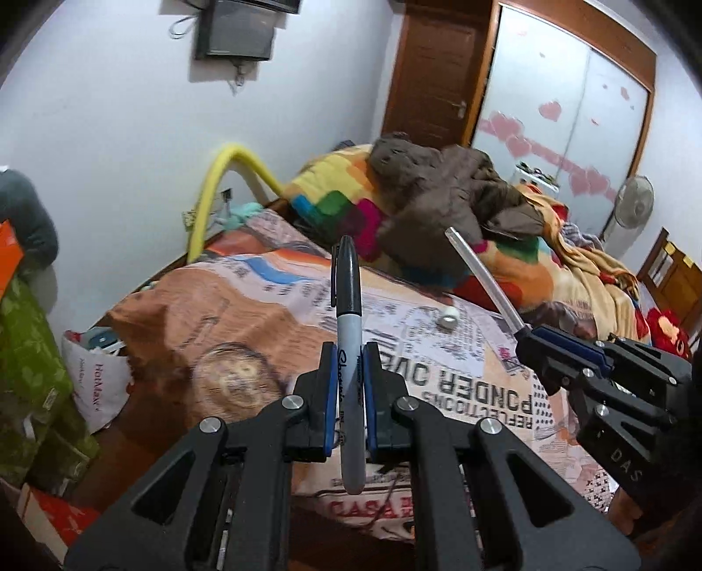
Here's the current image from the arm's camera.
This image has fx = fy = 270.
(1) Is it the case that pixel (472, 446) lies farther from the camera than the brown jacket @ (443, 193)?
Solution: No.
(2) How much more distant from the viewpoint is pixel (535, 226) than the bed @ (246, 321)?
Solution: Approx. 7.2 inches.
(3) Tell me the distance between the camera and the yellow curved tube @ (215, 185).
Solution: Approx. 41.2 inches.
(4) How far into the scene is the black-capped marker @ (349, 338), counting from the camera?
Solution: Approx. 4.7 inches.
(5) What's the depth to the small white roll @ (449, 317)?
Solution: Approx. 17.9 inches.
